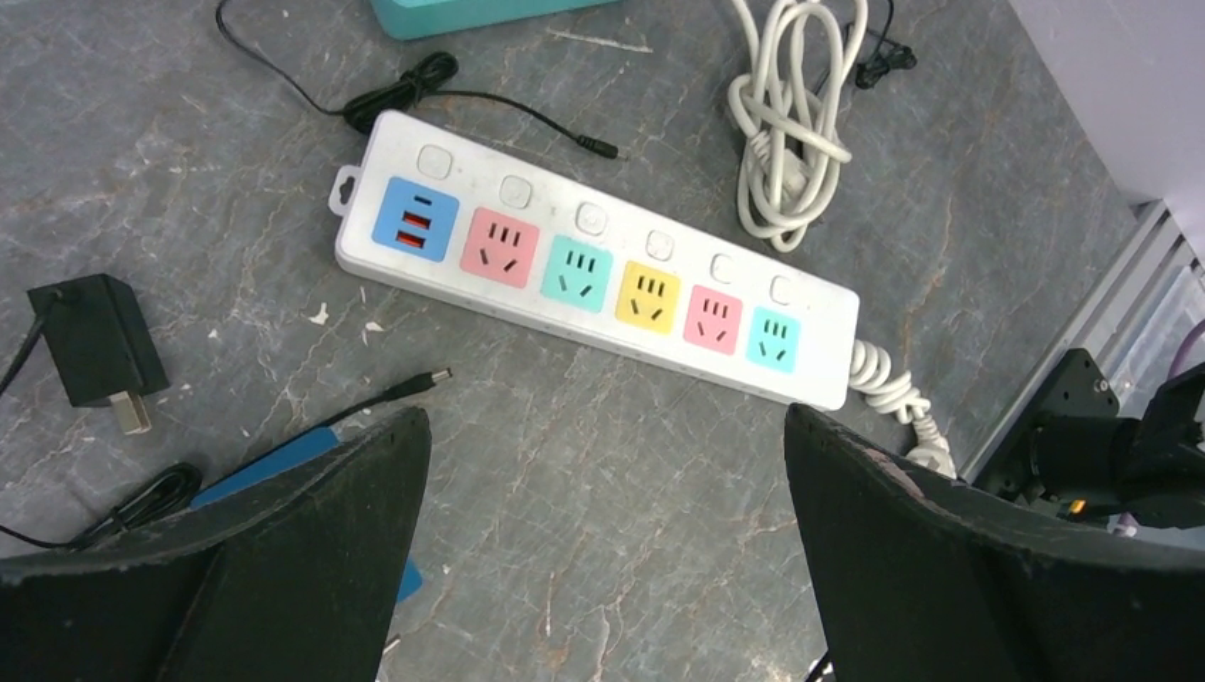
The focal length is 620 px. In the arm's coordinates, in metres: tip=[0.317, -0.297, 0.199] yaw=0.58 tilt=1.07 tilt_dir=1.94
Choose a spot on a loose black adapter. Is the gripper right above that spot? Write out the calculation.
Loose black adapter: at (91, 341)
Where the gripper would land: (480, 428)
Offset right in the picture ≈ -0.157 m
Offset up in the picture ≈ 0.034 m
Picture right, in the arm's axes = (cos(yaw), sin(yaw)) = (cos(0.58), sin(0.58)) = (0.836, 0.548)
Picture up, in the arm's axes = (-sin(yaw), cos(yaw)) = (-0.548, 0.836)
Move = offset right × picture right + offset up × picture up = -0.157 × (0.836, 0.548) + 0.034 × (-0.548, 0.836) = (-0.150, -0.058) m
New position = tip + move = (0.317, -0.297) + (-0.150, -0.058) = (0.167, -0.355) m
Length of the move = √((-0.150)² + (-0.058)²) = 0.161 m
Lined up (within 0.02 m)? 0.161 ≥ 0.02, so no
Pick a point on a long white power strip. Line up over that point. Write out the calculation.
Long white power strip: at (597, 279)
Where the gripper would land: (480, 428)
Offset right in the picture ≈ 0.055 m
Offset up in the picture ≈ 0.078 m
Picture right, in the arm's axes = (cos(yaw), sin(yaw)) = (cos(0.58), sin(0.58)) = (0.836, 0.548)
Picture up, in the arm's axes = (-sin(yaw), cos(yaw)) = (-0.548, 0.836)
Move = offset right × picture right + offset up × picture up = 0.055 × (0.836, 0.548) + 0.078 × (-0.548, 0.836) = (0.003, 0.095) m
New position = tip + move = (0.317, -0.297) + (0.003, 0.095) = (0.320, -0.202) m
Length of the move = √(0.003² + 0.095²) = 0.095 m
Already lined up (within 0.02 m)? 0.095 ≥ 0.02, so no
